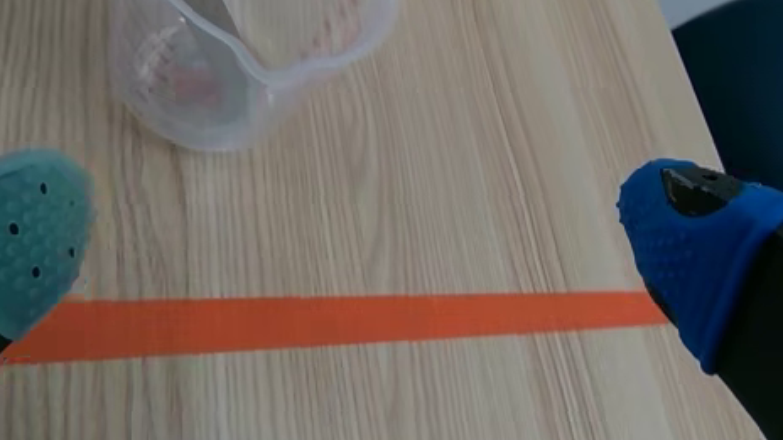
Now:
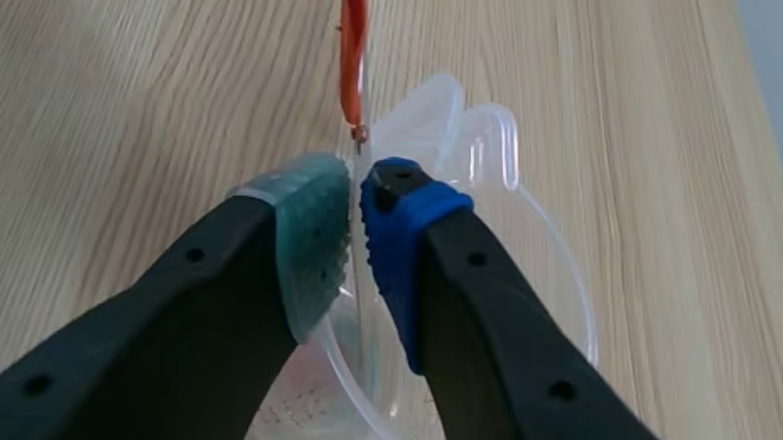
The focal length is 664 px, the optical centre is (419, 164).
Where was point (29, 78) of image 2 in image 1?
out of view
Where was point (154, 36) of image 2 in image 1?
out of view
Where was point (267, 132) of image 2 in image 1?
out of view
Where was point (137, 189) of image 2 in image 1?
out of view
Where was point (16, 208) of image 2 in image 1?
out of view
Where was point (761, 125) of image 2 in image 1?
out of view
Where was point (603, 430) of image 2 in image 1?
on the gripper
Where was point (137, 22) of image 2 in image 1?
out of view
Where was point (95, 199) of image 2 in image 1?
out of view
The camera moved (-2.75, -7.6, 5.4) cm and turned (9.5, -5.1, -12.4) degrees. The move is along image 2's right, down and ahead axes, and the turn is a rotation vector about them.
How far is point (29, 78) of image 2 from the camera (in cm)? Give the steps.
Match in image 1: out of view, so can't triangulate
Estimated depth: about 22.2 cm
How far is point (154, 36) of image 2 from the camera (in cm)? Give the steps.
Match in image 1: out of view, so can't triangulate
Estimated depth: about 25.6 cm
